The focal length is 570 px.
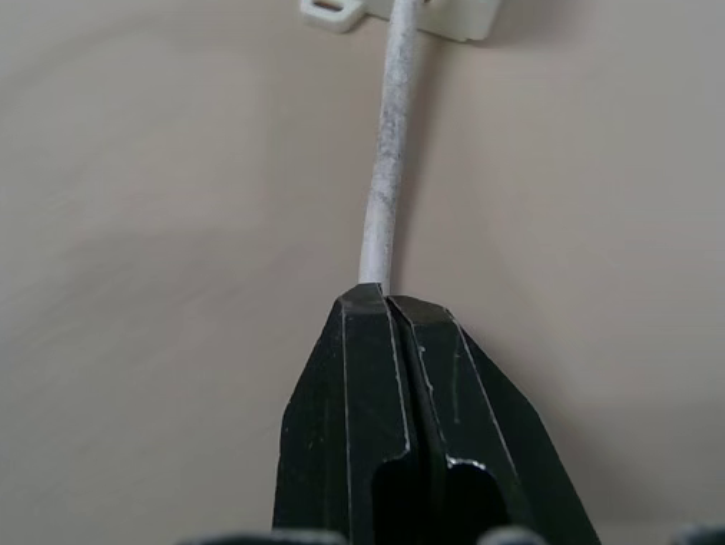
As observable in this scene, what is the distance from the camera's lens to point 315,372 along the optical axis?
7.1 cm

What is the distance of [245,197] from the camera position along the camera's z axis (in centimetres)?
13.5

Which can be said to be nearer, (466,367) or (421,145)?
(466,367)

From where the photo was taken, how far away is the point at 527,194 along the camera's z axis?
0.452 ft

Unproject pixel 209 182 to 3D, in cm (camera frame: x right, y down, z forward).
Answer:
(-3.7, -2.2, 13.6)

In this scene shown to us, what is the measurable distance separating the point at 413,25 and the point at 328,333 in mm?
82

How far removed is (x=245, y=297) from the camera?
0.411ft

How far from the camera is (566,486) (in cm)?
6.2

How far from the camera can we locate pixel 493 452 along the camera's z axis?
0.203ft

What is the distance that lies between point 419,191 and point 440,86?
32mm

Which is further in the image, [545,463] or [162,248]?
[162,248]

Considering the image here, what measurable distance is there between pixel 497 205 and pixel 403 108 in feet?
0.119

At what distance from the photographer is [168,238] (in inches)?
5.14

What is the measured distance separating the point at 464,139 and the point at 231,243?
63 mm

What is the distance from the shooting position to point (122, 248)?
0.129 metres

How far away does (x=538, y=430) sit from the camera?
0.066 metres

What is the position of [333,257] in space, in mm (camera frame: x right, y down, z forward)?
(-7, -3, 128)

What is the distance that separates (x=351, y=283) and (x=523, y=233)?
43 mm

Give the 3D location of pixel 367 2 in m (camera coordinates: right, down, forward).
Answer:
(0.001, -0.071, 0.146)
